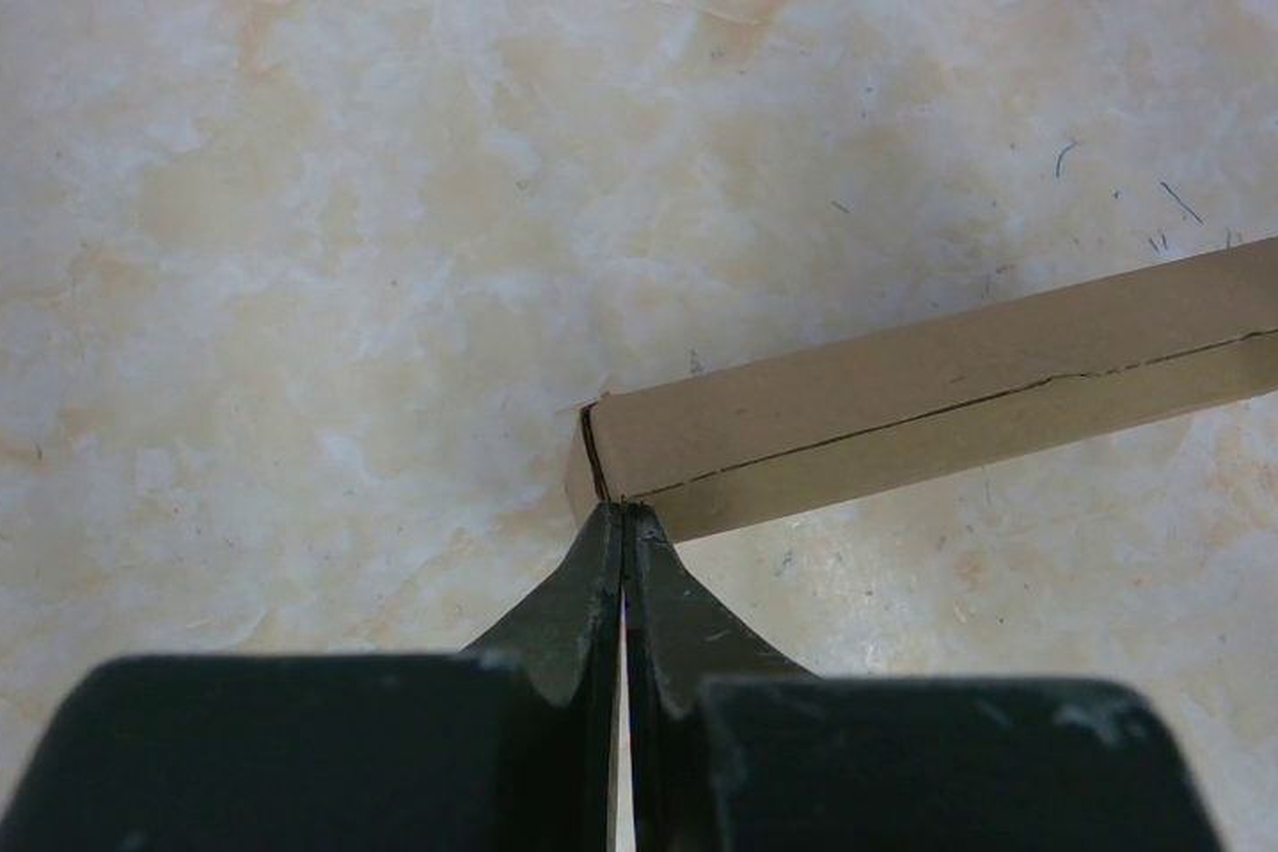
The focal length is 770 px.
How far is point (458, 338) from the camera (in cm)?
28.9
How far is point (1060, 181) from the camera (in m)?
0.324
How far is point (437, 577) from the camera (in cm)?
27.4
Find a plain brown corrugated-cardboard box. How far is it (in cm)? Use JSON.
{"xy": [746, 444], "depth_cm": 14.4}
